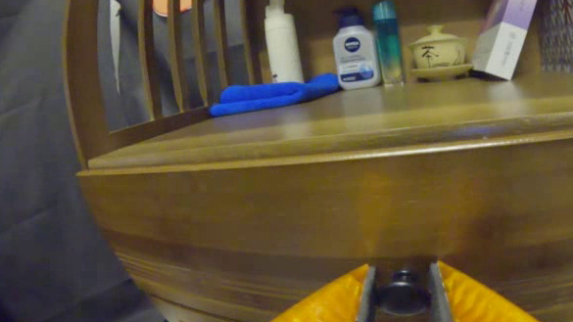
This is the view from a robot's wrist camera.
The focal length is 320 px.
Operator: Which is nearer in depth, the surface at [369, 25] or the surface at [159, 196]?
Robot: the surface at [159, 196]
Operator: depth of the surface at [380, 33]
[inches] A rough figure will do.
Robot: about 16 in
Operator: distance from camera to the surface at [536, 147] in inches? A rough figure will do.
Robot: about 4 in
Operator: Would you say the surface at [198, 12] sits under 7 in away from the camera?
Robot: nope
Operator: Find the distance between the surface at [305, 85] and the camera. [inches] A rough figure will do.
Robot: about 15 in
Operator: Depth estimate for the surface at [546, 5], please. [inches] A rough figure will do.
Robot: about 10 in
